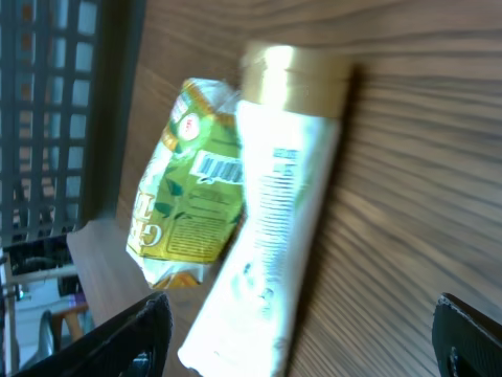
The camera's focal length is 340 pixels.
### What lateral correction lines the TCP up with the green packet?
left 0.070 m

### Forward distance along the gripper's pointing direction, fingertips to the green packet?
0.115 m

